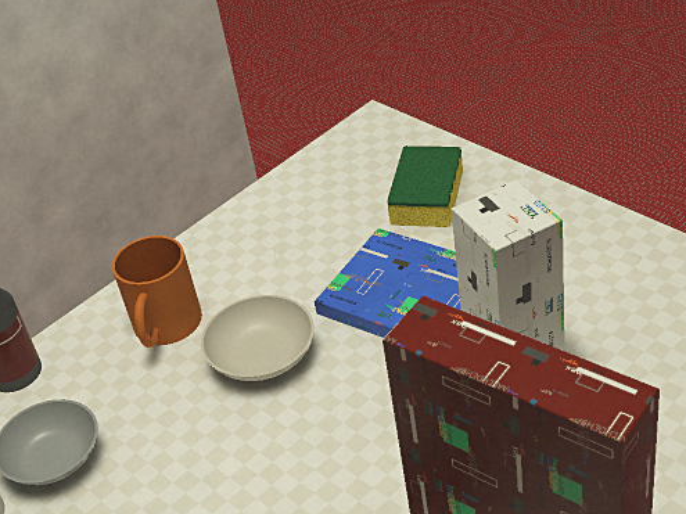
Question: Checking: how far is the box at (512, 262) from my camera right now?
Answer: Approximately 102 cm.

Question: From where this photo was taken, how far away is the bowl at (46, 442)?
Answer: Approximately 117 cm.

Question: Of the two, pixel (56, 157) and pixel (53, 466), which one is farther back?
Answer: Pixel (56, 157).

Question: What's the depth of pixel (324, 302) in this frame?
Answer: Approximately 125 cm.

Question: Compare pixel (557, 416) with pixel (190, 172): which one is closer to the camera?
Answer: Pixel (557, 416).

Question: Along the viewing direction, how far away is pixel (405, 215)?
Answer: Approximately 134 cm.

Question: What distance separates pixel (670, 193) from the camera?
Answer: Approximately 276 cm.

